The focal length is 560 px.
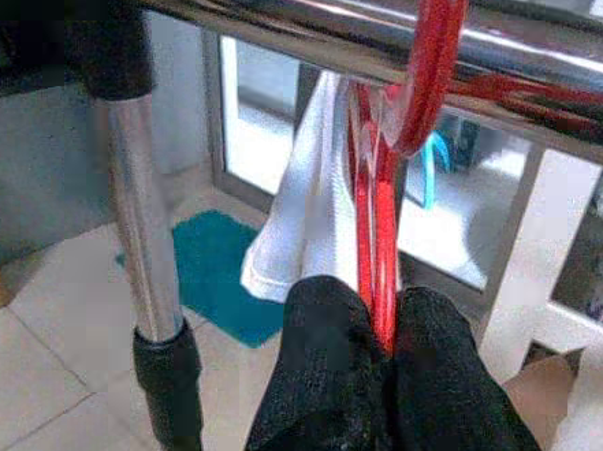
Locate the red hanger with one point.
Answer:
[416, 85]

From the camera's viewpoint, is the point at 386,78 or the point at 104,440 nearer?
the point at 386,78

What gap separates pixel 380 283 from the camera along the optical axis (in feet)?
0.28

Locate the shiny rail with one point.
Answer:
(300, 8)

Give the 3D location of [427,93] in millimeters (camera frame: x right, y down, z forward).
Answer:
(16, -17, 73)

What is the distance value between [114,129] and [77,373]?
1.05 metres

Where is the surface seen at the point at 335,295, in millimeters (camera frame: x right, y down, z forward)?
(5, 11, 83)

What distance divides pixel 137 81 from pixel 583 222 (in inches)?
23.79

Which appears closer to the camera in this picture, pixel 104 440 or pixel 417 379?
pixel 417 379

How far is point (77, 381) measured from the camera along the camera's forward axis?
43.44 inches

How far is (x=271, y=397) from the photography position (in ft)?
0.22

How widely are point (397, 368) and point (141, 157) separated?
16.9 cm

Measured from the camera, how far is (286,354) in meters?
0.07

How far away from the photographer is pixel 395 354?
0.07 meters

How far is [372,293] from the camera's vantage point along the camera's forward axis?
0.284 ft

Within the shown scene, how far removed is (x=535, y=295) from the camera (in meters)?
0.68

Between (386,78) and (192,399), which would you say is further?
(192,399)

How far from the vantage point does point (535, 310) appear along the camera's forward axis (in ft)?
2.27

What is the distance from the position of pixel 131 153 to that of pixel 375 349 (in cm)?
16.4
